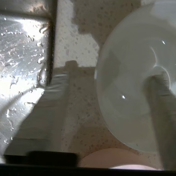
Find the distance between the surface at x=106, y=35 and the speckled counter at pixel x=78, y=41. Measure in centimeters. 2.8 centimeters.
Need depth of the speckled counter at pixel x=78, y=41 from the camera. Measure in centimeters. 14.8 centimeters.
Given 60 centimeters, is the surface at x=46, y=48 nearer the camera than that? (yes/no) Yes.
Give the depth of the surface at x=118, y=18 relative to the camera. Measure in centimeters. 14.9 centimeters.
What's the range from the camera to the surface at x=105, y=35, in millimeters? 150 millimeters.
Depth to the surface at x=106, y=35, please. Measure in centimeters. 15.0 centimeters.
